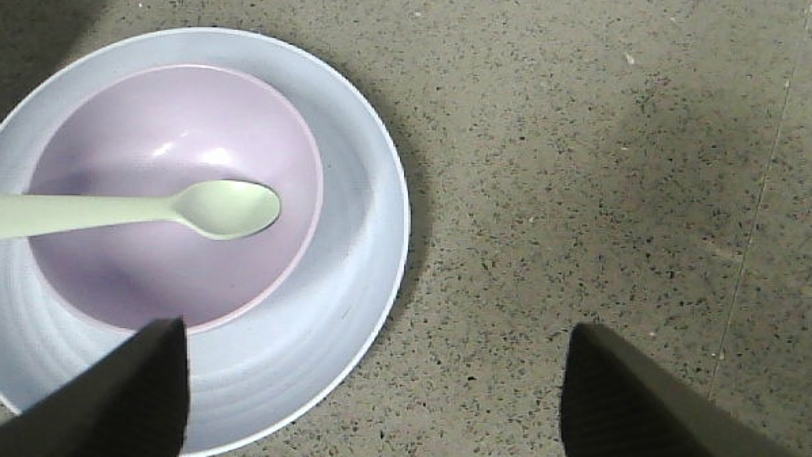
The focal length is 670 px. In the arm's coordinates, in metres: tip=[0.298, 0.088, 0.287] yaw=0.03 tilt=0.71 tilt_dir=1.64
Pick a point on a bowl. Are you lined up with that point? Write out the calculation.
Bowl: pixel (172, 128)
Spot straight below the gripper: (383, 412)
Gap right in the image ≈ -0.111 m
Gap up in the image ≈ 0.137 m
Image right, in the arm's axes = (cos(yaw), sin(yaw)) = (cos(0.03), sin(0.03)) = (1.000, 0.030)
Image up, in the arm's axes = (-sin(yaw), cos(yaw)) = (-0.030, 1.000)
Move = gap right × image right + gap up × image up = -0.111 × (1.000, 0.030) + 0.137 × (-0.030, 1.000) = (-0.115, 0.134) m
New position = tip + move = (0.298, 0.088) + (-0.115, 0.134) = (0.183, 0.222) m
Distance to move = √((-0.115)² + 0.134²) = 0.177 m
Lined up (within 0.02 m)? 0.177 ≥ 0.02, so no
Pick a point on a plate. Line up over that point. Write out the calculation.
Plate: pixel (266, 365)
Spot straight below the gripper: (383, 412)
Gap right in the image ≈ -0.056 m
Gap up in the image ≈ 0.020 m
Image right, in the arm's axes = (cos(yaw), sin(yaw)) = (cos(0.03), sin(0.03)) = (1.000, 0.030)
Image up, in the arm's axes = (-sin(yaw), cos(yaw)) = (-0.030, 1.000)
Move = gap right × image right + gap up × image up = -0.056 × (1.000, 0.030) + 0.020 × (-0.030, 1.000) = (-0.057, 0.018) m
New position = tip + move = (0.298, 0.088) + (-0.057, 0.018) = (0.241, 0.106) m
Distance to move = √((-0.057)² + 0.018²) = 0.060 m
Already lined up (within 0.02 m)? 0.060 ≥ 0.02, so no
